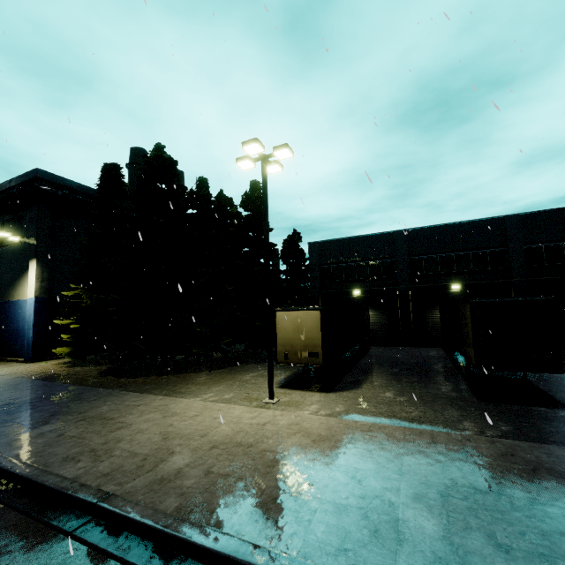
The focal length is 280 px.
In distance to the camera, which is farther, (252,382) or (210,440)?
(252,382)

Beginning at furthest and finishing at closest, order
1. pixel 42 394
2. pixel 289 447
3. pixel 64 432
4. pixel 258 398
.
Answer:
pixel 42 394 > pixel 258 398 > pixel 64 432 > pixel 289 447

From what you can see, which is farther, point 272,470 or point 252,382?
point 252,382

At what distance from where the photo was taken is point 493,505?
4664 mm

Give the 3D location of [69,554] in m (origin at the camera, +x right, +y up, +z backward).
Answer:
(-3.25, -4.16, -4.31)

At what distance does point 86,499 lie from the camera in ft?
16.9

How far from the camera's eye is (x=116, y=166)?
80.1ft

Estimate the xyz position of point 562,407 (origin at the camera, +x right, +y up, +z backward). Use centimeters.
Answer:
(919, -410, -927)

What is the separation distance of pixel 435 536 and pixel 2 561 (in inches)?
254

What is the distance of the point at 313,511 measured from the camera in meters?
4.67

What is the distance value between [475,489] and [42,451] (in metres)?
9.75

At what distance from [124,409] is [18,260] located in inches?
969

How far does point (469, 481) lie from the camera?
5.31 metres

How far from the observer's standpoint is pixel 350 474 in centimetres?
567

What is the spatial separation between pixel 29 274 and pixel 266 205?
78.1 ft

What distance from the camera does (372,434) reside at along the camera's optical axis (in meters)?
7.40

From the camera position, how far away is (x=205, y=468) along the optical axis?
240 inches

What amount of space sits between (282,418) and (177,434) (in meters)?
3.06

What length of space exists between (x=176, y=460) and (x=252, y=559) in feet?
11.1

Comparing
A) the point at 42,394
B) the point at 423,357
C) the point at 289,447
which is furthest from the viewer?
the point at 423,357

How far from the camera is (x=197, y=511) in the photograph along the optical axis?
4.77 m

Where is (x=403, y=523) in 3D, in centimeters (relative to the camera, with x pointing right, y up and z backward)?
(186, -371, -436)

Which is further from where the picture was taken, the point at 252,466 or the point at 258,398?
the point at 258,398
